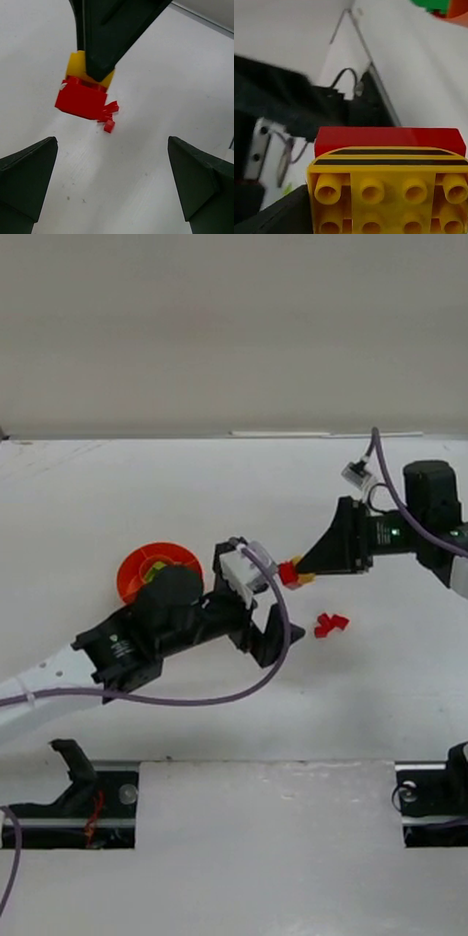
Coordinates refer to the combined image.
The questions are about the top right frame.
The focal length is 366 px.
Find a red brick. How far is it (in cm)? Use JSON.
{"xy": [388, 142], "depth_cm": 15.2}
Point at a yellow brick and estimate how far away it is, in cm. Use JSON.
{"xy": [391, 189], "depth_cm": 13.0}
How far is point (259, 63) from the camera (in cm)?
22.2
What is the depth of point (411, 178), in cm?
12.8
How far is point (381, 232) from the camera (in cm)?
13.5
